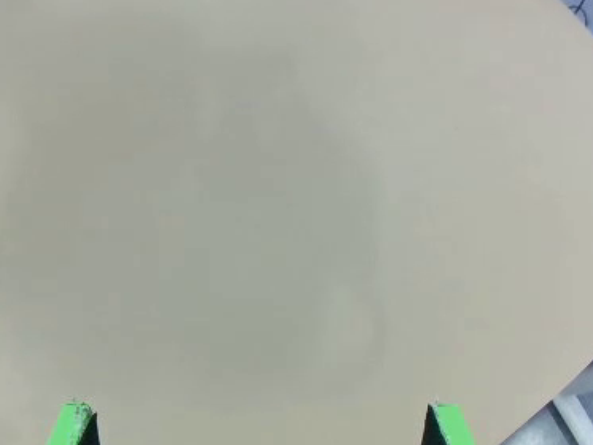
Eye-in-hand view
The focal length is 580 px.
Operator: Roughly how far is the point at column 272, row 399 from the point at column 42, row 337 in the actual scene in cm? No need to be exact. Tell me briefly.
Robot: Just about 14 cm.
Operator: Which object lies further away from the lens, the point at column 272, row 399 or the point at column 86, row 112? Answer in a sentence.
Robot: My answer is the point at column 86, row 112.
Operator: Of the point at column 290, row 337 and the point at column 264, row 107, which has the smaller depth? Answer in a sentence.
Robot: The point at column 290, row 337 is in front.
Operator: From the camera's point of view, how much farther is the point at column 307, row 29 than the point at column 164, row 181 in cm? No need to be exact. Answer in a sentence.
Robot: Depth difference is 6 cm.
Operator: What is the distance between the camera and the point at column 42, row 337 in cm? No need to be exact. Tell me briefly.
Robot: About 32 cm.
Operator: What's the straight distance from the point at column 290, row 337 over to the point at column 307, row 29 in cm? No need to be exact. Answer in a sentence.
Robot: The distance is about 23 cm.
Operator: Tell me how far it is between the point at column 86, row 112 and the point at column 264, row 107. Use cm. No need to be exact. Tell me briefly.
Robot: Around 12 cm, point to point.
